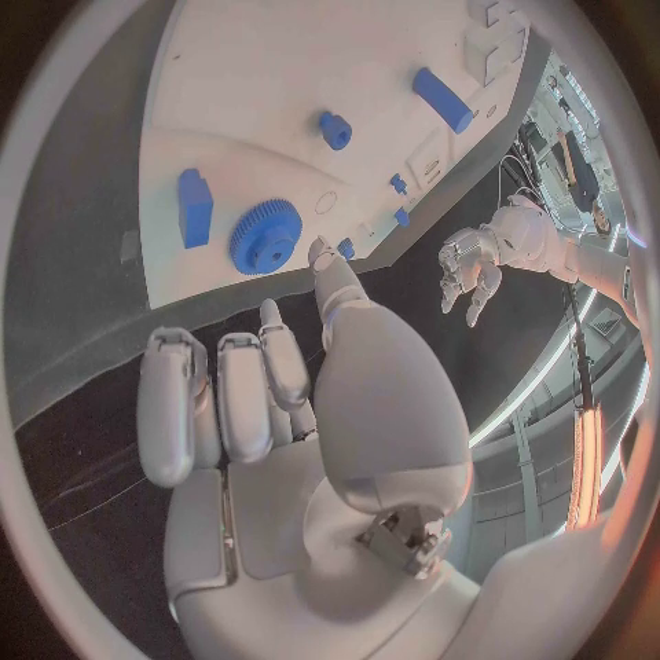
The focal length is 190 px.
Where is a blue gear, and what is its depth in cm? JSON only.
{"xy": [266, 233], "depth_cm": 12.3}
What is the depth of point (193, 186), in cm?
6.0
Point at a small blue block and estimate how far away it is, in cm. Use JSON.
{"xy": [193, 205], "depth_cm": 5.7}
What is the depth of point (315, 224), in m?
0.18
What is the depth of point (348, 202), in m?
0.18
